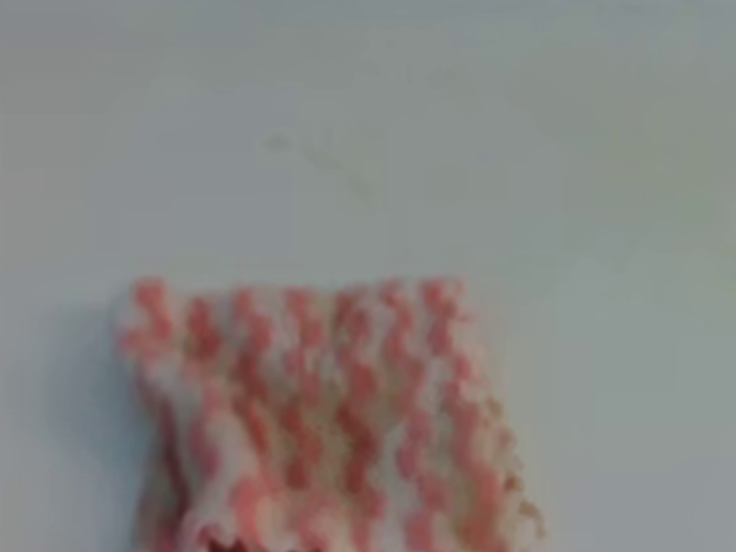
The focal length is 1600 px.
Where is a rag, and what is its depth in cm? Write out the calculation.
Pixel: (323, 439)
Edges: (157, 439), (513, 436)
Size in the image = sqrt((513 - 157)**2 + (439 - 436)**2) = 356 px
True size ~ 8.8 cm
Depth = focal length * true size / size in the image = 1600 * 8.8 / 356 = 39.6 cm
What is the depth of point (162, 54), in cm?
55.4
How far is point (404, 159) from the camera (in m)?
0.512
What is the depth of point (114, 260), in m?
0.457
